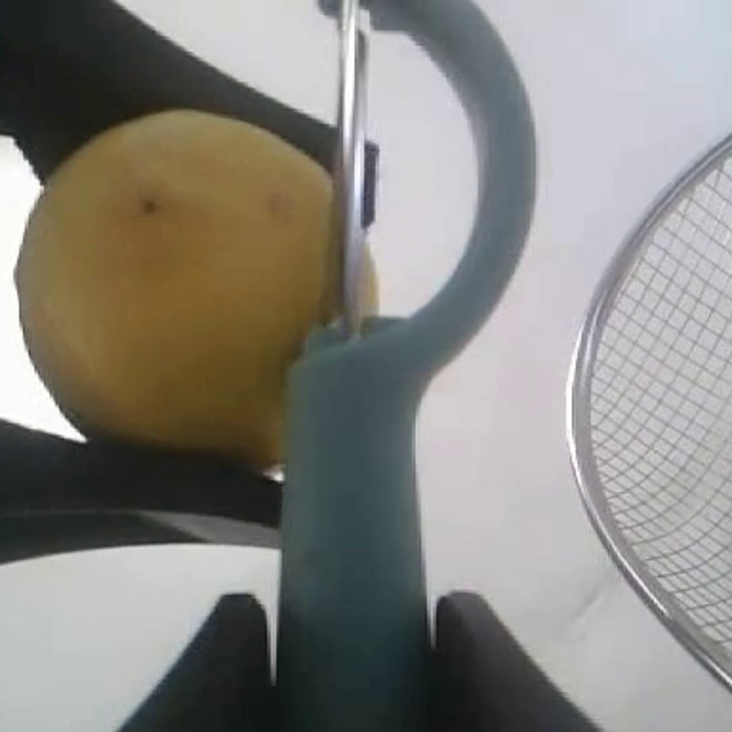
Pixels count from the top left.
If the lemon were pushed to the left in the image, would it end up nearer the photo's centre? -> No
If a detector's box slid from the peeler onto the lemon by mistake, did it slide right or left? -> Left
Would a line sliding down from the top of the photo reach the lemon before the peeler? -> Yes
